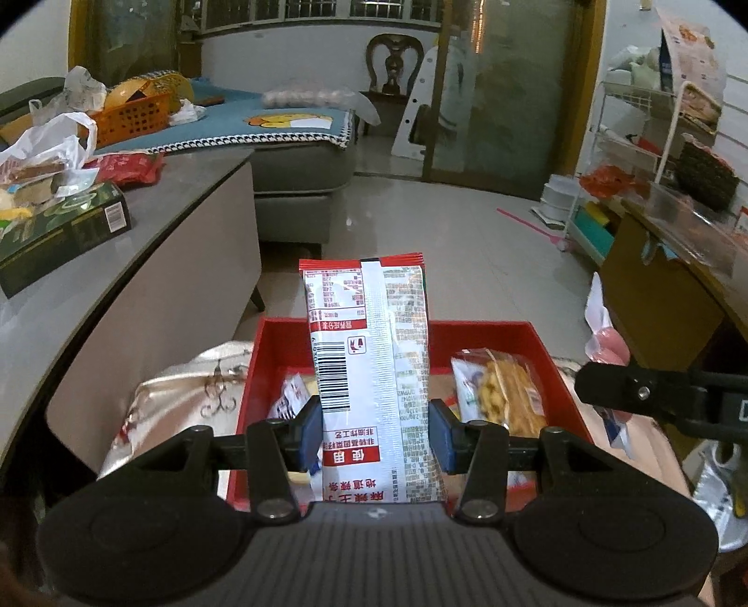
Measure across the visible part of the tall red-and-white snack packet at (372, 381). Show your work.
Actual span ≈ 4.7 cm
Opposite edges: (317, 386), (428, 376)
Apparent span = √((428 − 317)² + (386 − 376)²) = 111 px
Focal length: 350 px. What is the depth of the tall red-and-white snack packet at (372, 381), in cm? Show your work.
Depth = focal length × actual span ÷ apparent span = 350 × 4.7 ÷ 111 = 14.8 cm
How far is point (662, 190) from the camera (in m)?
0.487
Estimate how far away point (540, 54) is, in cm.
121.5
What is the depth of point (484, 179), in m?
1.670
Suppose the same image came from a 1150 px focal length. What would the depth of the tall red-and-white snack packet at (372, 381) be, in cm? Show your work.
Depth = focal length × actual span ÷ apparent span = 1150 × 4.7 ÷ 111 = 48.7 cm
